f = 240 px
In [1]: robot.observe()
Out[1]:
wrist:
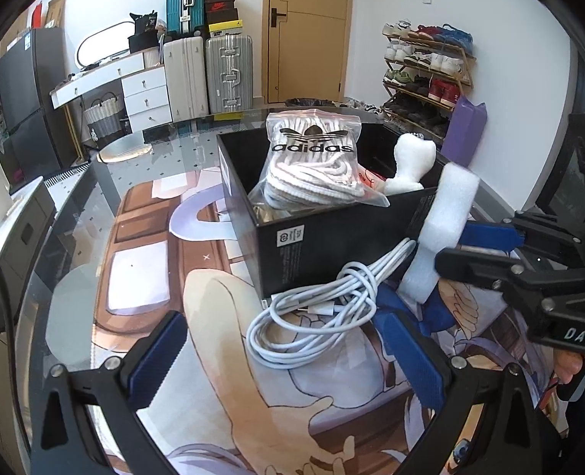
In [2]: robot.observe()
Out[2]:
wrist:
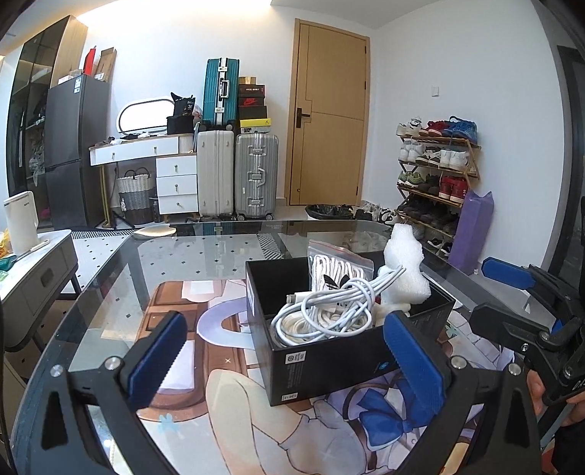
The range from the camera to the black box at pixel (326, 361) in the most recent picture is 14 centimetres.
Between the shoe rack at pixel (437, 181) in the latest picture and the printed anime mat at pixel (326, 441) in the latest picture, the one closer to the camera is the printed anime mat.
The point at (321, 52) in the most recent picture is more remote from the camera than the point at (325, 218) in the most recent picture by 64 centimetres.
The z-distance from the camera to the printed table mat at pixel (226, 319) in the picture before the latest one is 13 centimetres.
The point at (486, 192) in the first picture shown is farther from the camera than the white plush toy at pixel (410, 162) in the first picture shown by 12 centimetres.
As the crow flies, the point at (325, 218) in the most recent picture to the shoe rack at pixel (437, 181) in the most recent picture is 92 centimetres.
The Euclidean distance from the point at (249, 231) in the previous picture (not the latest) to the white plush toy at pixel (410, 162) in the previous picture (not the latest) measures 15 centimetres.
